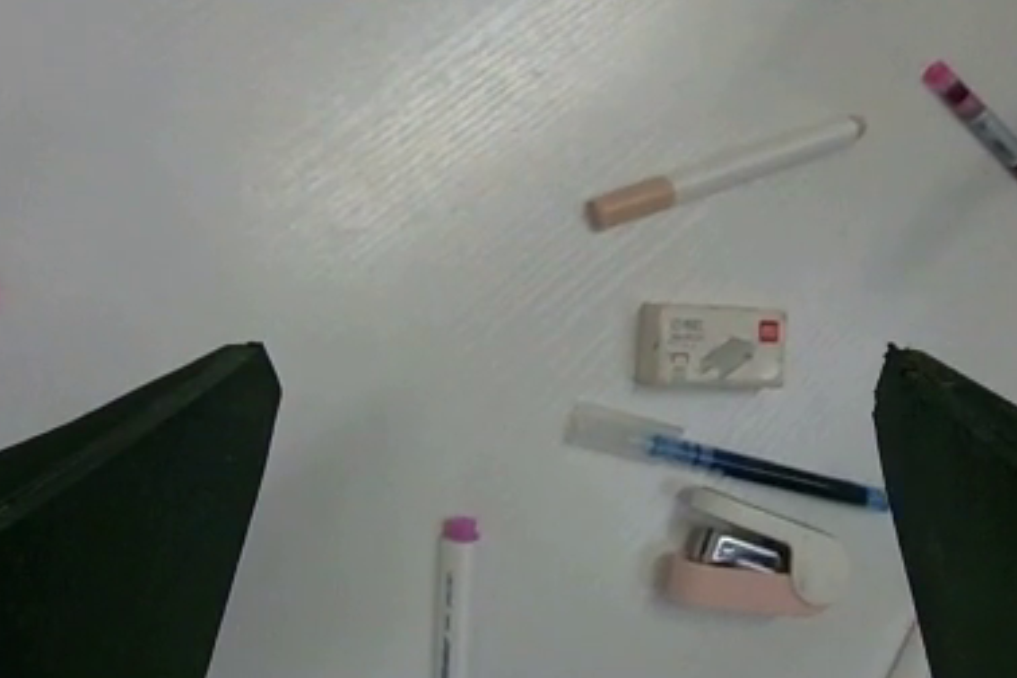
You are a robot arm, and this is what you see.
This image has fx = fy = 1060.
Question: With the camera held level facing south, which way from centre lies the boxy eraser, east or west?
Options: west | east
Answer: west

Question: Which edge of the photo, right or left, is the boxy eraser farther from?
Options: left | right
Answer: left

